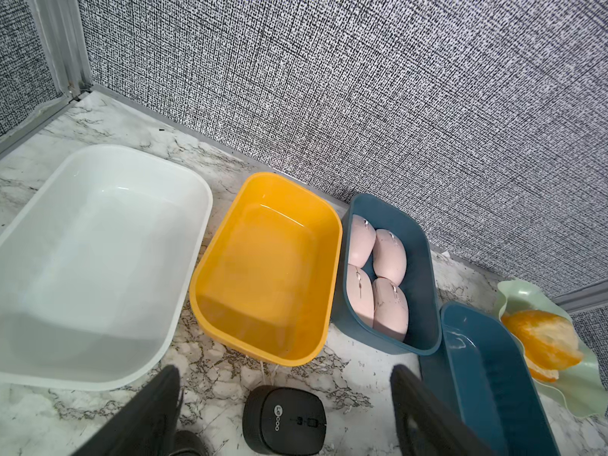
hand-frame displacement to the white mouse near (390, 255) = 18.8 cm right, 14.1 cm down, 30.9 cm forward
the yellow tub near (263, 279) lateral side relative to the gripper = Left
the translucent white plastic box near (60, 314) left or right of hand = Left
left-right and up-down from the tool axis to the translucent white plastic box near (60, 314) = 22.4 cm left, 9.9 cm down
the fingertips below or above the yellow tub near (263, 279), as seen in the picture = Below
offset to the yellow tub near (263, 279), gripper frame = 2.3 cm left, 13.1 cm down, 23.2 cm forward
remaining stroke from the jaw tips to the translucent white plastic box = 13.4 cm
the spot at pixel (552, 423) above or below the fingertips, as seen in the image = Below
